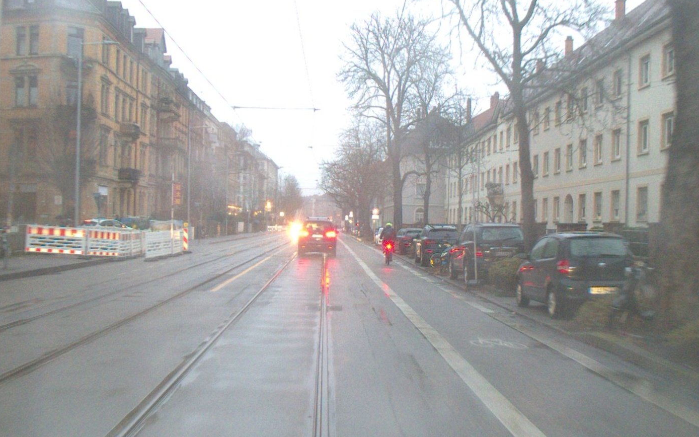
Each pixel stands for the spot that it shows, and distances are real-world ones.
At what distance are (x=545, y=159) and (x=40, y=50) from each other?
3640 centimetres

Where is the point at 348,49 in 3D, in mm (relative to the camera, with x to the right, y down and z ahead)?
(-33, -10266, 51783)

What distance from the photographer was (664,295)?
11.1 m

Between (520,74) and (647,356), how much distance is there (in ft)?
39.8

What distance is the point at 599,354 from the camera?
10895 millimetres

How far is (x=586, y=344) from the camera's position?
1188 cm

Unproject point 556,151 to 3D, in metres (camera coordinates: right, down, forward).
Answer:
(13.52, -4.19, 53.34)

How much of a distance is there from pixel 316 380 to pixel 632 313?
6.11 m

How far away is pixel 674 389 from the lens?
914 centimetres

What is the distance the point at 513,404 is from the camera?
24.4 feet

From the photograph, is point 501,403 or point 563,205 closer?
point 501,403

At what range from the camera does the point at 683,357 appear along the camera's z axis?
9519 mm

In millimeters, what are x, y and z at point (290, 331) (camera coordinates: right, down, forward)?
(-846, 1532, 11608)

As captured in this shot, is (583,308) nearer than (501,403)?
No

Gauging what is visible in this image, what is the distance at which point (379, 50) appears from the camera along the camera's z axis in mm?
54595

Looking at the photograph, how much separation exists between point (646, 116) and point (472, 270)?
776 inches

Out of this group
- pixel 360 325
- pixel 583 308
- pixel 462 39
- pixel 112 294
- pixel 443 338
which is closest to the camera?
pixel 443 338

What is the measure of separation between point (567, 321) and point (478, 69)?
10.7m

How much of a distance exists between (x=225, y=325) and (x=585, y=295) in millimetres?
6574

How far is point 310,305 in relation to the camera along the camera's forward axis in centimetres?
1526

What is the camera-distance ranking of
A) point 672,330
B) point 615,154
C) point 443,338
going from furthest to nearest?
point 615,154 > point 443,338 > point 672,330

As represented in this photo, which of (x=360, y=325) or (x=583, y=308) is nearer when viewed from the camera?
(x=360, y=325)

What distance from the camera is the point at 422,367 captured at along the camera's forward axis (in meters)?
9.02
